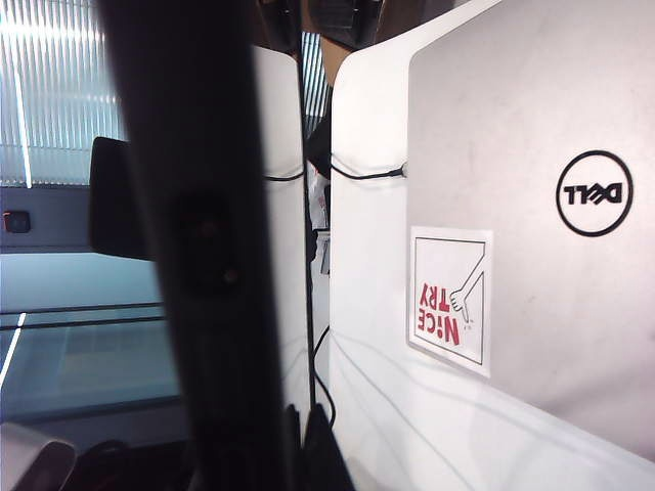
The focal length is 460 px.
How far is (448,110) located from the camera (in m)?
0.314

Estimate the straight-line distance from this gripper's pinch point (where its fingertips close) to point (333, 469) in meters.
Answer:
0.019

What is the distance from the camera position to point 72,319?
10.323 ft

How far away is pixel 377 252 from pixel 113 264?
2.978 m

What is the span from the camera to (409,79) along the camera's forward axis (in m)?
0.358

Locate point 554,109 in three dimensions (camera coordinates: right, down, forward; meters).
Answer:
(0.111, -0.067, 0.235)

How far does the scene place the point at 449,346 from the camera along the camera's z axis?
32.0 centimetres

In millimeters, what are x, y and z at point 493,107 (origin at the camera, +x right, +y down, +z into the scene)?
(94, -80, 275)

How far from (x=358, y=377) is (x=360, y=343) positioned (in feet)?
0.127

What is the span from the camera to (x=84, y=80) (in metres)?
2.113

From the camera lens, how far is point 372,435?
46.7 cm

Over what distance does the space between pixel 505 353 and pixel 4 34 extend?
7.892ft

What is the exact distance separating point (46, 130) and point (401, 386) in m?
2.318

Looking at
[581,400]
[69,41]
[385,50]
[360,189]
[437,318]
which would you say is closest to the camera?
[581,400]

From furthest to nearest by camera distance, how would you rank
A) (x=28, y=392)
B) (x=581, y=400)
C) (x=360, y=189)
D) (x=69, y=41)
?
(x=28, y=392), (x=69, y=41), (x=360, y=189), (x=581, y=400)

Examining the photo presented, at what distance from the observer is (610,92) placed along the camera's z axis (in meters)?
0.207

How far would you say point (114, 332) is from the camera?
10.800 ft

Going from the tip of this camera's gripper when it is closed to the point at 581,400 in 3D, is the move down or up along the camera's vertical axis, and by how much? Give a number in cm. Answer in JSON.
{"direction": "down", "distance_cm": 3.8}

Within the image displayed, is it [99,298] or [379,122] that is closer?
[379,122]

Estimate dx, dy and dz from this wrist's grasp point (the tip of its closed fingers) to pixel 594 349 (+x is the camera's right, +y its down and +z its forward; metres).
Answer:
(0.131, 0.012, 0.122)

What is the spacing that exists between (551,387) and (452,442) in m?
0.129

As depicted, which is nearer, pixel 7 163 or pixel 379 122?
pixel 379 122

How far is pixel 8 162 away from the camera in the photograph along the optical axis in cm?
216.1

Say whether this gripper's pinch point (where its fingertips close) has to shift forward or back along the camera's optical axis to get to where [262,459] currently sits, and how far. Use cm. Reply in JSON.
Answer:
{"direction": "back", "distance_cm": 2.7}

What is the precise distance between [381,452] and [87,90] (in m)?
2.244

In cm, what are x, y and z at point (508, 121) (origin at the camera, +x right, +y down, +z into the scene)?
(9.9, -7.0, 26.5)

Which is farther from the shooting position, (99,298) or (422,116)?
(99,298)
